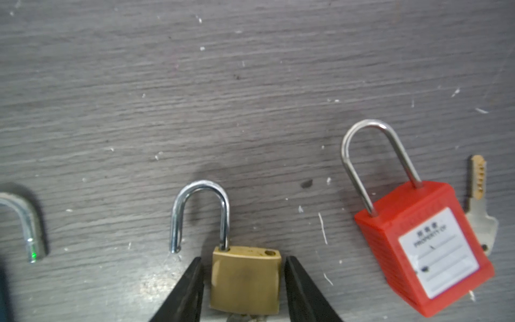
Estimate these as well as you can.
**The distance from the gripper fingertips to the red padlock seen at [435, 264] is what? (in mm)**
I'd put it at 88 mm.

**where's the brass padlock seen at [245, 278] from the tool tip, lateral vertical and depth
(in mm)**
It's 1 mm right, 0 mm down and 6 mm back.

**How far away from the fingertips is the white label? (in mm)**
89 mm.

